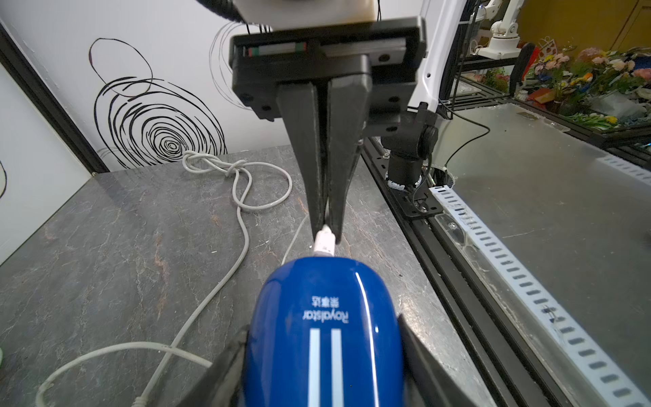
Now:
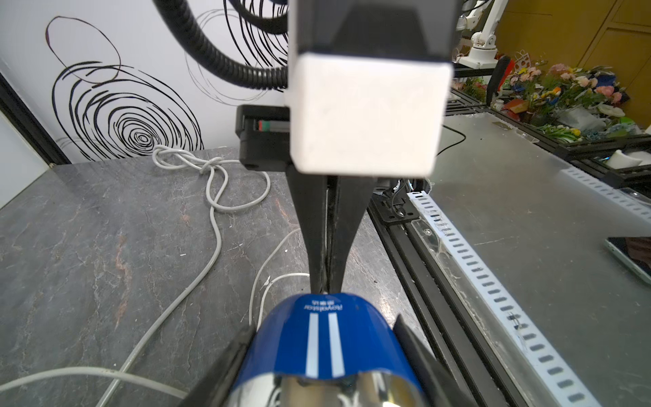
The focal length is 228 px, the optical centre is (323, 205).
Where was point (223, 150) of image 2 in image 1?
[245, 153]
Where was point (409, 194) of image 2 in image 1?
[431, 189]
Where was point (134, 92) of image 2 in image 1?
[164, 102]
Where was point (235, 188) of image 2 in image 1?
[258, 189]
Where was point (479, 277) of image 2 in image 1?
[510, 270]
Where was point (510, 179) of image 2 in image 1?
[539, 170]
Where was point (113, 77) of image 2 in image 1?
[146, 90]
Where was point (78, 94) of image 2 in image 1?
[116, 108]
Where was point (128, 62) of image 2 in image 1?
[159, 75]
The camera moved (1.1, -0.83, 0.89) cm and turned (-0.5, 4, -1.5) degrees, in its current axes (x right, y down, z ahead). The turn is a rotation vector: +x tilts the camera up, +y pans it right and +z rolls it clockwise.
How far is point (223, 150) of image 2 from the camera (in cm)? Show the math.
Match in image 1: (245, 153)
Lens distortion: small
Without the rotation = (245, 153) rotated by (0.5, -4, 1.5) degrees = (228, 147)
Disparity in x = 228 - 223 = 5 px, too small to triangulate
Estimated depth ≈ 60.6 cm
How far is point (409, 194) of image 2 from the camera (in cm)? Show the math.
Match in image 1: (431, 189)
Lens distortion: small
Without the rotation = (431, 189) rotated by (0.5, -4, 1.5) degrees = (413, 190)
Disparity in x = 413 - 409 = 4 px, too small to triangulate
Estimated depth ≈ 45.2 cm
